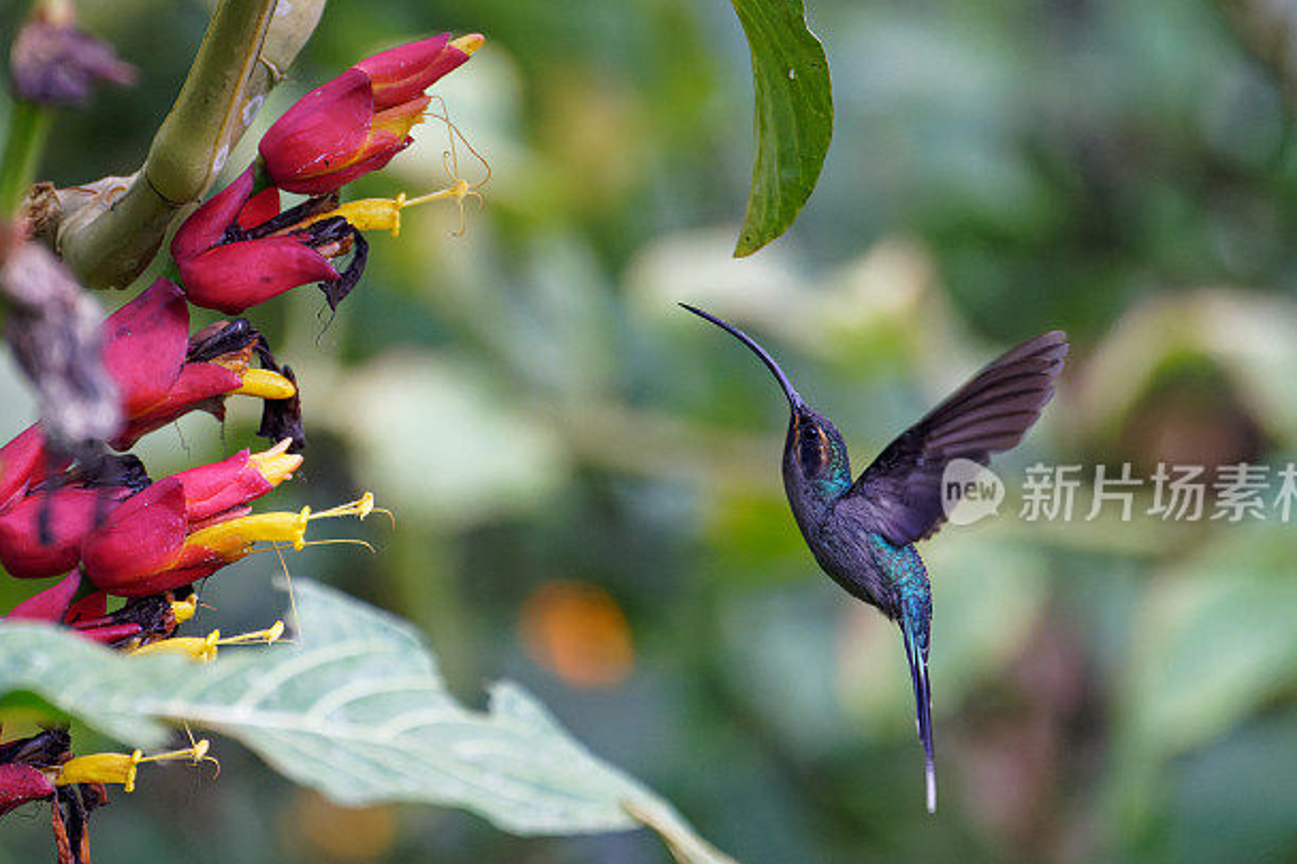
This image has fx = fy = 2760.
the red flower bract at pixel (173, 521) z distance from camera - 60.2 cm
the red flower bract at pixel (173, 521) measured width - 2.3 cm
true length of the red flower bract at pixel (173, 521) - 5.1 cm
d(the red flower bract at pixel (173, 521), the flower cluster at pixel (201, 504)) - 2.2 cm
